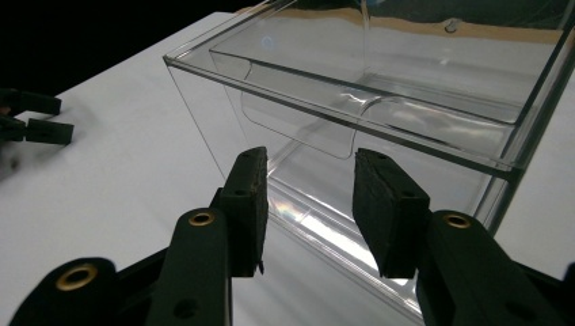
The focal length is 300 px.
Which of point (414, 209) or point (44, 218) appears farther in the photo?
point (44, 218)

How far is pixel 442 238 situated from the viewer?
6.4cm

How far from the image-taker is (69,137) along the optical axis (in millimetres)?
328

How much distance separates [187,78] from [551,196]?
222mm

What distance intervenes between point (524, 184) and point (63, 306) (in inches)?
9.28

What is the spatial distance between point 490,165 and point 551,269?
0.136 m

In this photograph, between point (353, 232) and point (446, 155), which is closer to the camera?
point (446, 155)

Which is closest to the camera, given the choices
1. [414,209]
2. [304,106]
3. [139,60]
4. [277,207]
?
[414,209]

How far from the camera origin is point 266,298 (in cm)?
16.9

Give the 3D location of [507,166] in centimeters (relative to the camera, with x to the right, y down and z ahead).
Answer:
(4.8, 0.1, 6.4)

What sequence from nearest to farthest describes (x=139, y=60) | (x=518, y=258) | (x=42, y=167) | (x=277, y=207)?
(x=518, y=258) → (x=277, y=207) → (x=42, y=167) → (x=139, y=60)

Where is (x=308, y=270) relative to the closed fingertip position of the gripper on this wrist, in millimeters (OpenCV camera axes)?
(4, 58, 64)

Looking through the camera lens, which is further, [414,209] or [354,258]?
[354,258]

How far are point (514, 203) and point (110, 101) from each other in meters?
0.448

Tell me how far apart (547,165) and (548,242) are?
0.061 meters

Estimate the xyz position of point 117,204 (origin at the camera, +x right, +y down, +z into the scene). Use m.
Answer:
(-0.143, 0.035, 0.247)

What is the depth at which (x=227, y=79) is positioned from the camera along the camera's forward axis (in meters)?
0.120

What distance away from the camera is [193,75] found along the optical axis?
0.140m

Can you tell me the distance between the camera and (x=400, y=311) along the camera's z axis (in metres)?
0.152

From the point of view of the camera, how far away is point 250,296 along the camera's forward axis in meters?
0.172

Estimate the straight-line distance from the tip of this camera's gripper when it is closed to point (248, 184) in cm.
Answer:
3.7

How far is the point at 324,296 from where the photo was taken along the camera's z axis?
16.4 centimetres

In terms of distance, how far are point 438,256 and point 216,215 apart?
0.052 m

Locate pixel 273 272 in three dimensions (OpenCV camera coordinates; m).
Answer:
(-0.008, 0.067, 0.179)

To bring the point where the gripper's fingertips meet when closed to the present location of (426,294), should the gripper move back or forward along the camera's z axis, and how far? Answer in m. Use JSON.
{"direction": "back", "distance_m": 0.044}

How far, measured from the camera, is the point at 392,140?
0.080 meters

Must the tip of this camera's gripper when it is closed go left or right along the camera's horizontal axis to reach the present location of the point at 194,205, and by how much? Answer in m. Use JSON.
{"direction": "left", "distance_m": 0.080}
